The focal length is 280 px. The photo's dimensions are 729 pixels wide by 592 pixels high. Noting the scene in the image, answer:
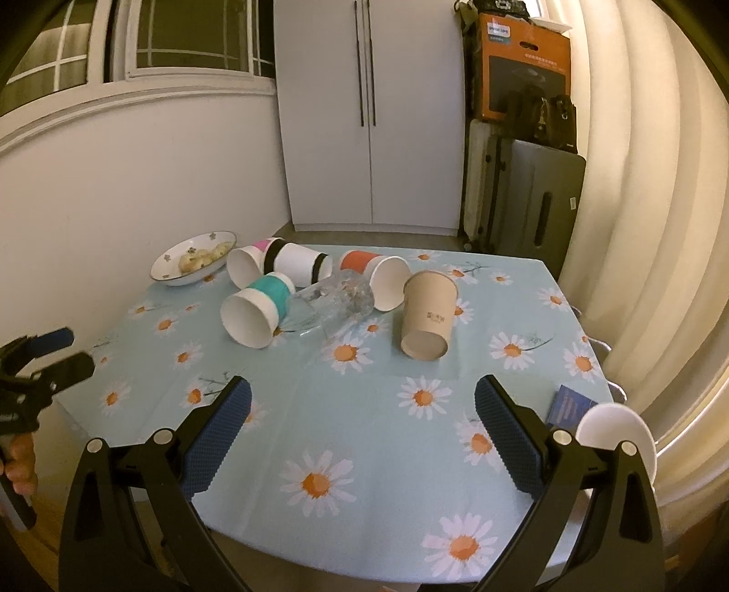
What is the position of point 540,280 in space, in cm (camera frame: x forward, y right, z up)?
(41.9, 31.5, 4.1)

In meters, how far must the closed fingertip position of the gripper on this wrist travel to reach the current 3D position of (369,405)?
0.149

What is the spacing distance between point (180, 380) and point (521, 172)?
1.112m

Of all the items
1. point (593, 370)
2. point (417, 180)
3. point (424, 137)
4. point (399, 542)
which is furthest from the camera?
point (417, 180)

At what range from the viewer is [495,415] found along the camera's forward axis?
0.285 ft

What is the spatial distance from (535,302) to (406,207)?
1.241 meters

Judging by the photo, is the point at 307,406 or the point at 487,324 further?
the point at 487,324

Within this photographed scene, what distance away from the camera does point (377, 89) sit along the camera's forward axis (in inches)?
44.19

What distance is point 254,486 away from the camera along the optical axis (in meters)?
0.194

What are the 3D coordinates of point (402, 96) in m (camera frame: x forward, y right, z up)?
(1.126, 0.210, 1.048)

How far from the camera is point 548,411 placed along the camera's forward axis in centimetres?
23.0

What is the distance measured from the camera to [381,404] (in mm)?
264

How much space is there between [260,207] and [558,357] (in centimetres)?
144.3

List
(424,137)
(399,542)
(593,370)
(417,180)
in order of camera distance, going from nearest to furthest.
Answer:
(399,542)
(593,370)
(424,137)
(417,180)

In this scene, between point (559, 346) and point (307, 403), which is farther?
point (559, 346)

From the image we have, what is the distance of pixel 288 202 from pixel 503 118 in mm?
1311

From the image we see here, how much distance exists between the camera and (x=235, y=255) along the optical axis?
1.338 ft

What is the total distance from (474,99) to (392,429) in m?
1.418

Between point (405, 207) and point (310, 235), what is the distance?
0.595 metres

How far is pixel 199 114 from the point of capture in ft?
2.494

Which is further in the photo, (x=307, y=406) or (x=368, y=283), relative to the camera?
(x=368, y=283)

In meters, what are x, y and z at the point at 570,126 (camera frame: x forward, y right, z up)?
(0.673, 0.794, 0.673)

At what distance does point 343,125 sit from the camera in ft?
4.174

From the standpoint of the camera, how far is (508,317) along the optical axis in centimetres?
35.1

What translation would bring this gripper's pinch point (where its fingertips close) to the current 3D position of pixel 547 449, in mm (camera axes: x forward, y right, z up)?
(-69, 54, -6)

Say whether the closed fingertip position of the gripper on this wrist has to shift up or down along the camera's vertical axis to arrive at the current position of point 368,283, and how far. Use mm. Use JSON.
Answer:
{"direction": "up", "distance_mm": 60}

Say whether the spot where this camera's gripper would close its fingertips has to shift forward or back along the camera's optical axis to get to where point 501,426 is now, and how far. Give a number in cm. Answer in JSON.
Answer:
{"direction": "back", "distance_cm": 4.8}
